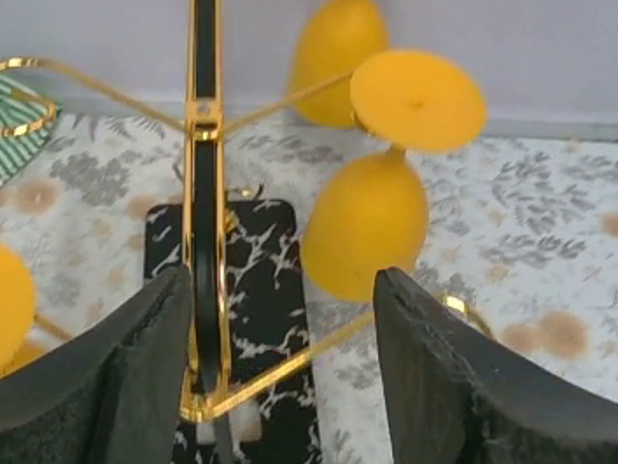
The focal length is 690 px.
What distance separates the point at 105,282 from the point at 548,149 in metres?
0.472

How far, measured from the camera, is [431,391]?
94mm

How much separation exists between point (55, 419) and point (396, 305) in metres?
0.068

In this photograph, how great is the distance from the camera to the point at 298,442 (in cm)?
53.6

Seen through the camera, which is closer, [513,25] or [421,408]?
[421,408]

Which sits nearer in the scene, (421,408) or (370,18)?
(421,408)

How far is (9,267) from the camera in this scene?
287mm

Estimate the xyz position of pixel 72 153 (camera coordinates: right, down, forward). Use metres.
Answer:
(-0.242, -0.081, 0.689)

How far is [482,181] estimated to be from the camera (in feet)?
2.312

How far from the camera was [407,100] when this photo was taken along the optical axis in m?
0.374

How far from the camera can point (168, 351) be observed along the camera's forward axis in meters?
0.125

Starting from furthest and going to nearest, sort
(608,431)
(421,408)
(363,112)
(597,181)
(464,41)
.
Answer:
1. (597,181)
2. (464,41)
3. (363,112)
4. (421,408)
5. (608,431)

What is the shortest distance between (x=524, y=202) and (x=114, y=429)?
65.4cm

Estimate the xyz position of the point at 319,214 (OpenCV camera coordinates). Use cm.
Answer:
(0.7, -1.2, 46.5)

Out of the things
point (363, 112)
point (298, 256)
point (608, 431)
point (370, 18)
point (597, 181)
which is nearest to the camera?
point (608, 431)

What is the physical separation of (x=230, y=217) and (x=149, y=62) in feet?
0.647

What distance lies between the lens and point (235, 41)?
673mm

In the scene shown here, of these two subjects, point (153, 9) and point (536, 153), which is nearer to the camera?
point (153, 9)

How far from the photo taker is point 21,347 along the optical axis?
0.270m

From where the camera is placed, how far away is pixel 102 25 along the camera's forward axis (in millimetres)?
656

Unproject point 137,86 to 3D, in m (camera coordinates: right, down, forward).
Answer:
(-0.186, -0.158, 0.731)

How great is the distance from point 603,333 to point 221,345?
0.429 m

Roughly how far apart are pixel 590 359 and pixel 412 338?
0.560 m
